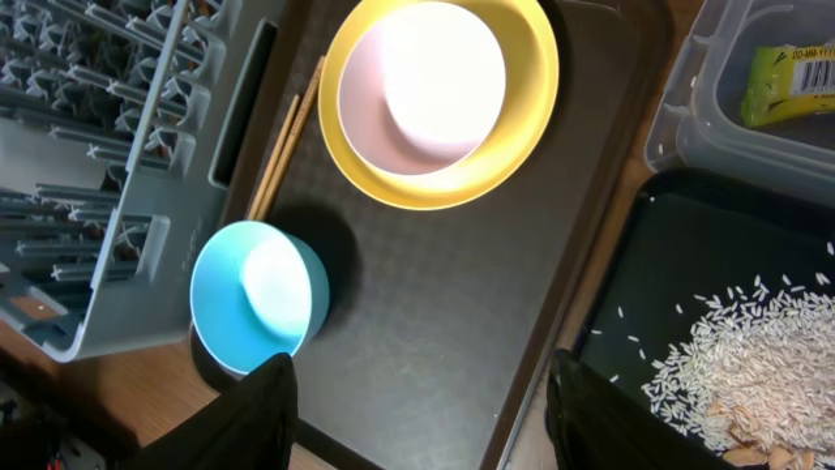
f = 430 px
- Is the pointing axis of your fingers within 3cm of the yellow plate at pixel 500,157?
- No
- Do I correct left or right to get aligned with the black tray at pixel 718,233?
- right
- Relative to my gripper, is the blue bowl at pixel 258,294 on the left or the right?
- Confirmed: left.
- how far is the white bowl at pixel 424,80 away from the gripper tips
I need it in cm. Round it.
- 28cm in a straight line.
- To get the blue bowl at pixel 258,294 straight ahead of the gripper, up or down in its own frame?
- In gripper coordinates, the vertical direction toward the blue bowl at pixel 258,294 is down.
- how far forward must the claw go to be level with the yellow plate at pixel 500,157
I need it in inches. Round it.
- The yellow plate at pixel 500,157 is 9in ahead.
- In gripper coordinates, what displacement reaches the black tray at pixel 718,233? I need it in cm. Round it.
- It's 19cm to the right, 4cm down and 17cm forward in the gripper's frame.
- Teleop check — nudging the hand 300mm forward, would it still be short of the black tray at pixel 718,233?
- No
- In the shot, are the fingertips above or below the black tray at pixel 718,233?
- The fingertips appear below the black tray at pixel 718,233 in the shot.
